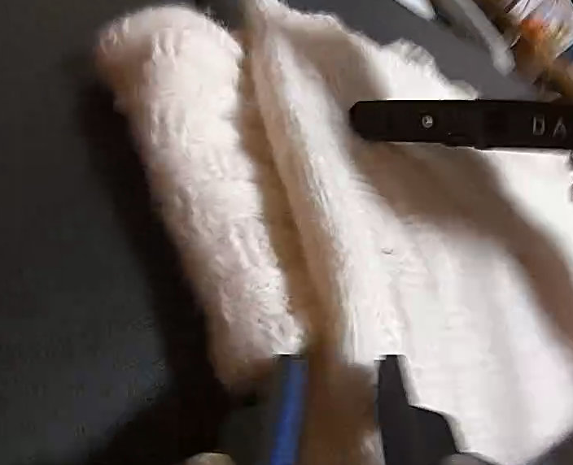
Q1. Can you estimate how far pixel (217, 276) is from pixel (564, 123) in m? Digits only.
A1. 0.114

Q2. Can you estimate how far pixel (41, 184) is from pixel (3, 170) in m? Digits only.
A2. 0.014

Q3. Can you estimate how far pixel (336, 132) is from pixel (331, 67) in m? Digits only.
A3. 0.041

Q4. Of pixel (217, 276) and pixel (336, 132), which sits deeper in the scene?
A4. pixel (336, 132)

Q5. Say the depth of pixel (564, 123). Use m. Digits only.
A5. 0.135

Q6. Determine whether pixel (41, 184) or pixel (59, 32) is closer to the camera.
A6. pixel (41, 184)

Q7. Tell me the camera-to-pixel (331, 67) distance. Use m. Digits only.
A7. 0.208

